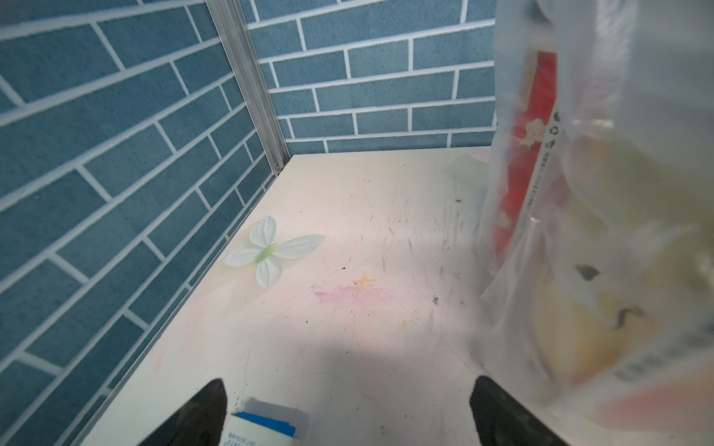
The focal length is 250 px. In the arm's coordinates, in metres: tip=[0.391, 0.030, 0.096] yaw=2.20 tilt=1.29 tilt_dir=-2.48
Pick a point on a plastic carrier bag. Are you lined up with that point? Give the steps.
Plastic carrier bag: at (596, 236)
Where the gripper would land if lowered vertically: (369, 437)
Error right in the image ≈ 0.088 m
Error up in the image ≈ 0.025 m
Image right, in the arm's axes = (cos(yaw), sin(yaw)) = (cos(2.20), sin(2.20)) = (-0.589, 0.808)
Image up, in the arm's axes = (-sin(yaw), cos(yaw)) = (-0.808, -0.589)
Move = error right × image right + error up × image up = 0.088 × (-0.589, 0.808) + 0.025 × (-0.808, -0.589) = (-0.072, 0.056) m
Target = tip + move = (0.391, 0.030) + (-0.072, 0.056) = (0.319, 0.086) m
Length of the move = √((-0.072)² + 0.056²) = 0.091 m
Lined up (within 0.02 m)? 0.091 ≥ 0.02, so no
